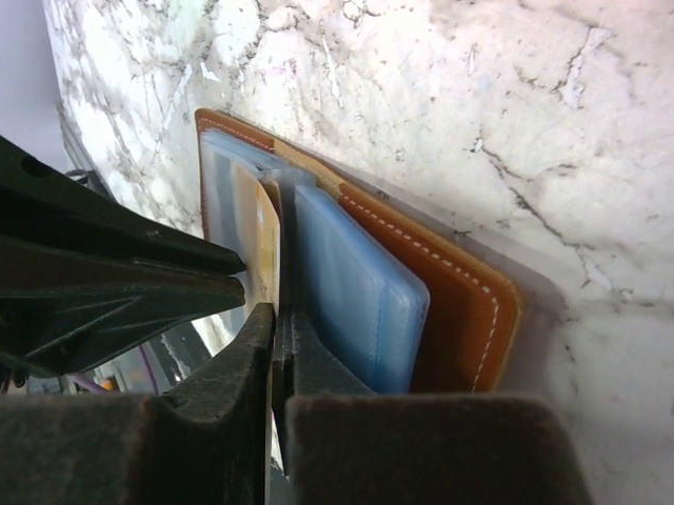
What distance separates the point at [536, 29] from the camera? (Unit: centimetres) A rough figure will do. 8 centimetres
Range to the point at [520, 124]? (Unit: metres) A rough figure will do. 0.09 metres
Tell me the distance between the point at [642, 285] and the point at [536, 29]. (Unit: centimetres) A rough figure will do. 5 centimetres
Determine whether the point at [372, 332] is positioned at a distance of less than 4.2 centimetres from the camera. no
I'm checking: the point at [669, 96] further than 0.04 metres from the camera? yes
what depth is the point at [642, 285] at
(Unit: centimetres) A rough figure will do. 8 centimetres
